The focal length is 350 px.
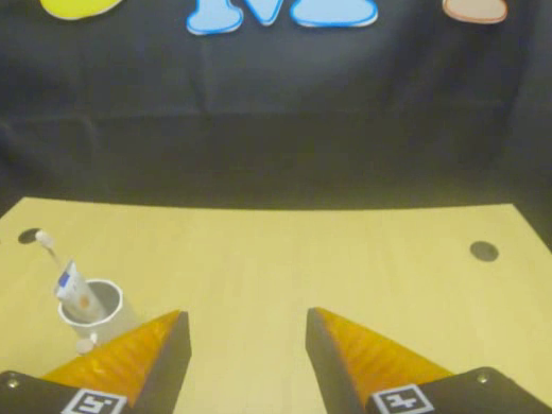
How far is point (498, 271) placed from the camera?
451mm

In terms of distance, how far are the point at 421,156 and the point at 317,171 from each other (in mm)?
214

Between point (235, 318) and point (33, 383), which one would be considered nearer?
point (33, 383)

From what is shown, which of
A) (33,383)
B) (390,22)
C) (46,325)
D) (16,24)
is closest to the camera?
(33,383)

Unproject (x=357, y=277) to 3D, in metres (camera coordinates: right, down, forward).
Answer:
(0.120, 0.119, 0.484)

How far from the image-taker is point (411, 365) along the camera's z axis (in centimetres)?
9.9

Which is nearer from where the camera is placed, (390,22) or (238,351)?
(238,351)

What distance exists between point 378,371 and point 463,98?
0.615 m

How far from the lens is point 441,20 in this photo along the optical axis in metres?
0.453

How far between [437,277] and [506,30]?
0.510 metres

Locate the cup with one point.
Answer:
[95,314]

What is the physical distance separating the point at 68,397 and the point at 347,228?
55.0 centimetres

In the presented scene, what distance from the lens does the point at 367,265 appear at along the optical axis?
19.81 inches

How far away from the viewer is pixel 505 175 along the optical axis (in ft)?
2.042

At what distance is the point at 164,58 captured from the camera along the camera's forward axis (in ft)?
1.906

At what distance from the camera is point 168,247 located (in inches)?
21.46

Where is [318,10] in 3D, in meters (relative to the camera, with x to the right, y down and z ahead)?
(0.080, -0.372, 0.482)

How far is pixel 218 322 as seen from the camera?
0.420 meters
